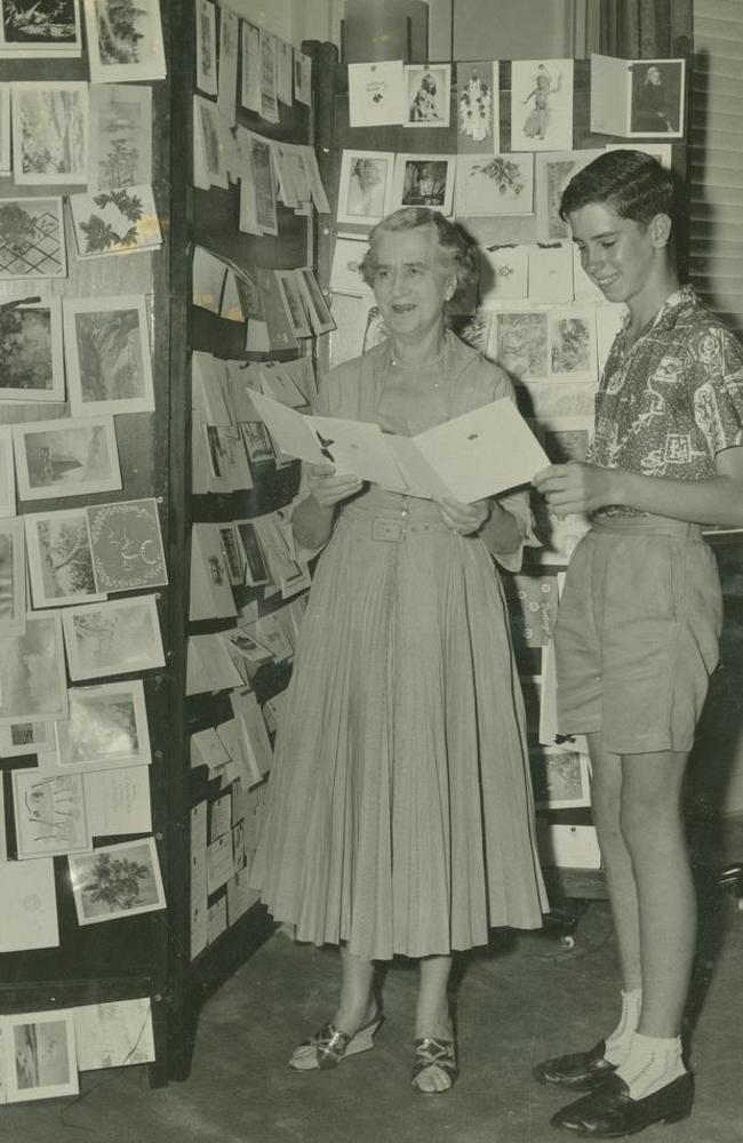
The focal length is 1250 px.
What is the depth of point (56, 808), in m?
2.27
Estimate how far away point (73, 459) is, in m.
2.23
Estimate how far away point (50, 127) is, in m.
2.18
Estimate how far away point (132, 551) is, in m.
2.27
